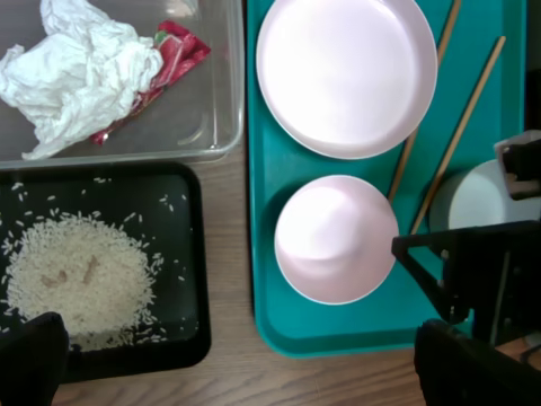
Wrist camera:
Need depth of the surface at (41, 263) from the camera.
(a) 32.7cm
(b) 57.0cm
a
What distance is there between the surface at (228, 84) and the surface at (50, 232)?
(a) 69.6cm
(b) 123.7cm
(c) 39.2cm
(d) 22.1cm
d
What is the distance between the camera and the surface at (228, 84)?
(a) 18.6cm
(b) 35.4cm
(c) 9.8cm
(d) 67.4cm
b
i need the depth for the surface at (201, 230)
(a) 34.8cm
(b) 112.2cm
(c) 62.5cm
a
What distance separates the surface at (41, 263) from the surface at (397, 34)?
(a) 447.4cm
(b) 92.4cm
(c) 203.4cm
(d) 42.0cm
d
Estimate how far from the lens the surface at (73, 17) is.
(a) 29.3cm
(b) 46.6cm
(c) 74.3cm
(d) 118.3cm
a
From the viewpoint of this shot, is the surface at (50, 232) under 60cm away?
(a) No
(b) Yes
b
